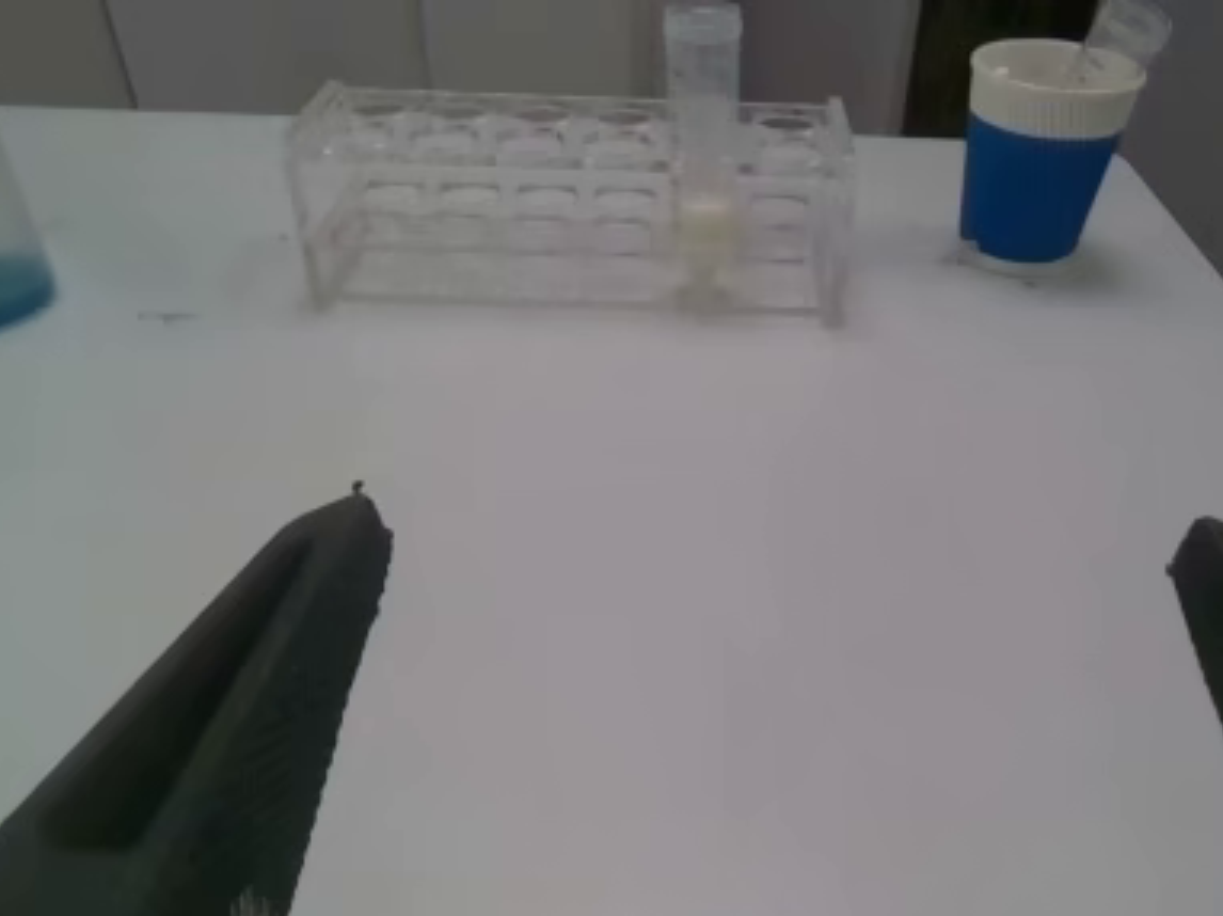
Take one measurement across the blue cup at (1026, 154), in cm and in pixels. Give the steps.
Physical size ≈ 6.3 cm
Opposite edges: (968, 151), (1109, 160)
Size in pixels = √((1109 − 968)² + (160 − 151)²) = 141 px
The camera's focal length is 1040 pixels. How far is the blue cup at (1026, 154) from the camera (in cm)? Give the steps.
Depth = focal length × physical size / size in pixels = 1040 × 6.3 / 141 = 46.5 cm
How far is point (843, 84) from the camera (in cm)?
116.9
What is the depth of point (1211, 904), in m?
0.252
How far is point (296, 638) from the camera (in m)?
0.097
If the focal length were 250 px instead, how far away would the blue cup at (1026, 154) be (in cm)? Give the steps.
Depth = focal length × physical size / size in pixels = 250 × 6.3 / 141 = 11.2 cm
